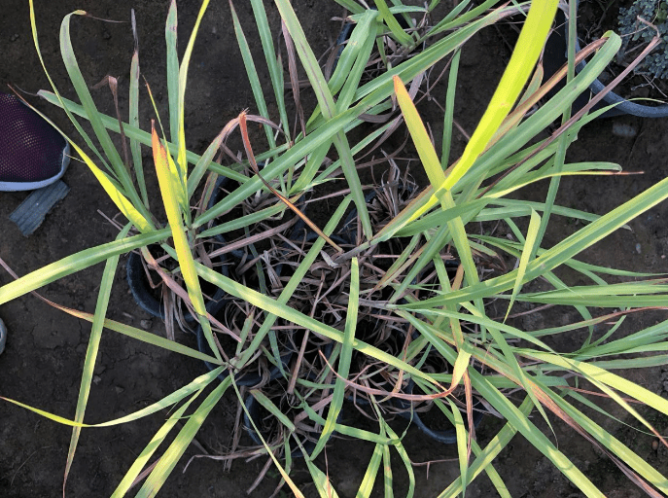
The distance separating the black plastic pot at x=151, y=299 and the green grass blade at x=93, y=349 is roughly 246 mm.
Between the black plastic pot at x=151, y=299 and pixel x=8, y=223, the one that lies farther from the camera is pixel x=8, y=223.
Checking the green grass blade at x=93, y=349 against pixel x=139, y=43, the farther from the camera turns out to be pixel x=139, y=43.
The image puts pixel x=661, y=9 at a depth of 886 mm.
